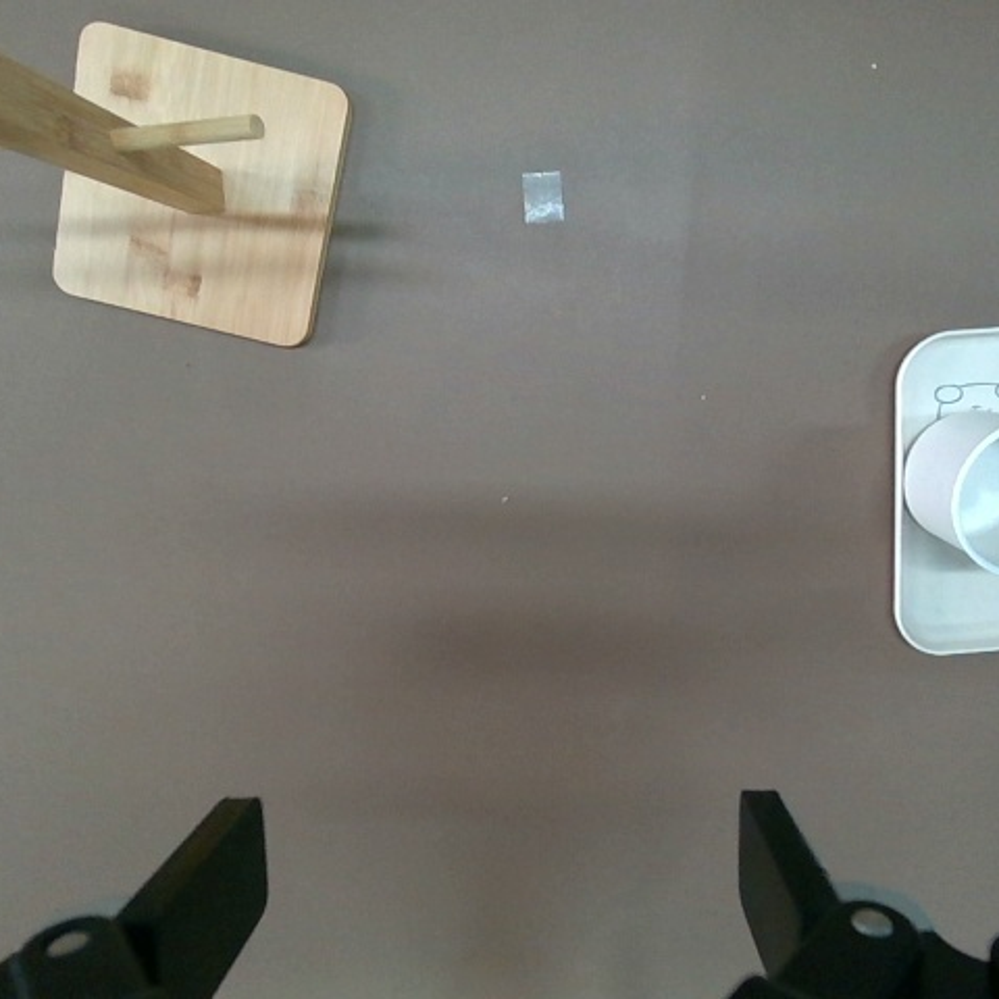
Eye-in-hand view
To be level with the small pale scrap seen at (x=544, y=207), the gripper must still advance 35.9 cm.
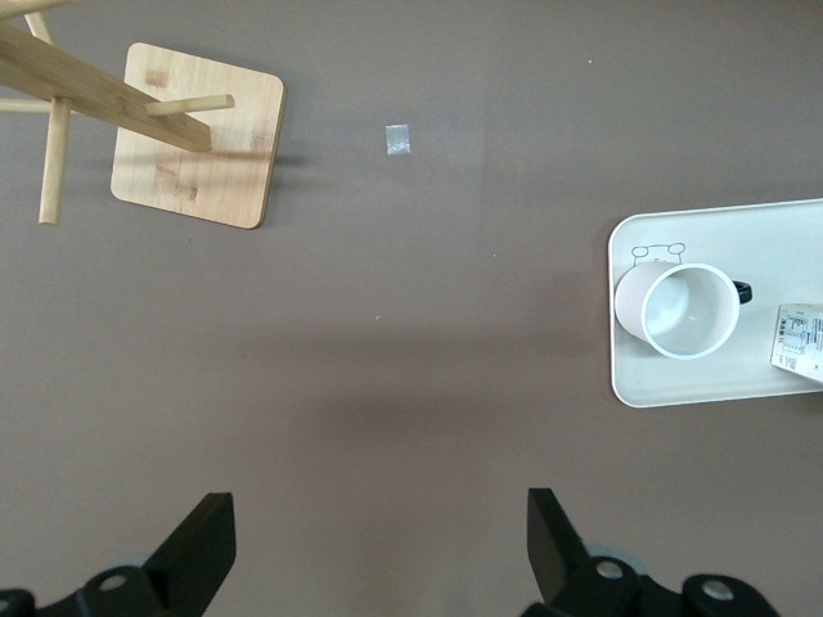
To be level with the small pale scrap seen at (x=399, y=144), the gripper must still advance 38.5 cm.
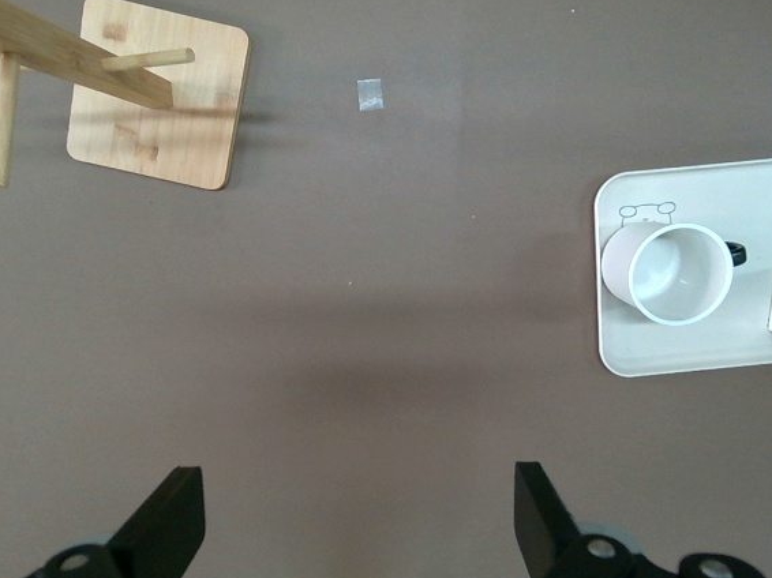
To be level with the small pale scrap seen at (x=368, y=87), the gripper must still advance 38.5 cm.
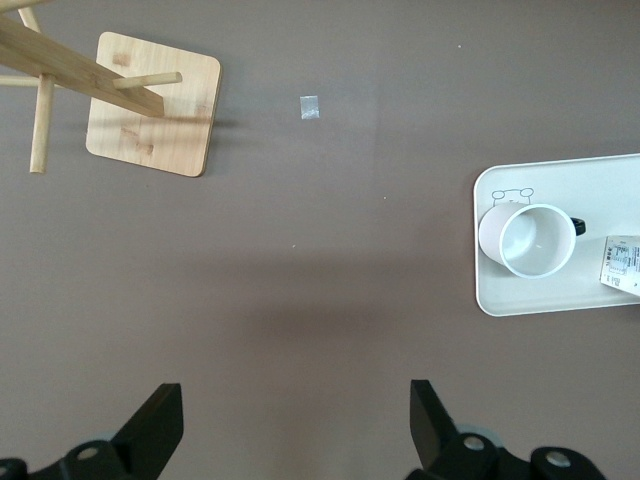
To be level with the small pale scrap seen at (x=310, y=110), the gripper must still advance 38.4 cm.
